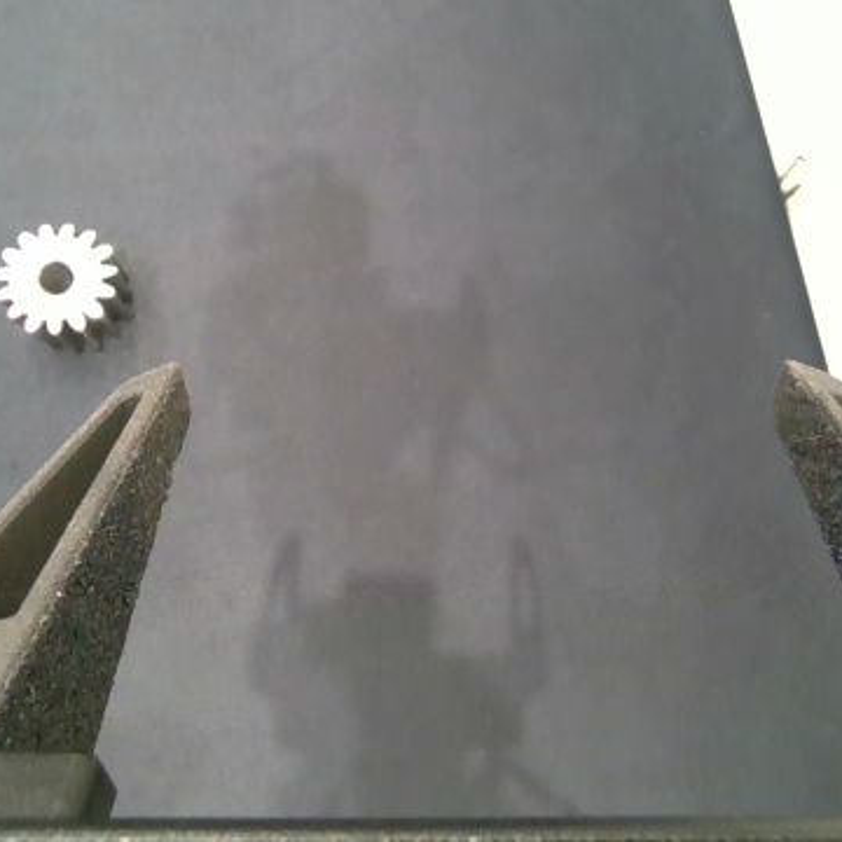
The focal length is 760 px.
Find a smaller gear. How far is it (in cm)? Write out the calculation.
Pixel: (64, 291)
Endpoints: (24, 328), (102, 244)
Size in the image = √((102 - 24)² + (328 - 244)²) = 115 px
Physical size ≈ 4.9 cm
Distance from the camera = focal length × physical size / size in the image = 760 × 4.9 / 115 = 32.4 cm
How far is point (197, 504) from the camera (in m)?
0.34
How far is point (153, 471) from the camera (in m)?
0.11
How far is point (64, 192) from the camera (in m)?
0.36
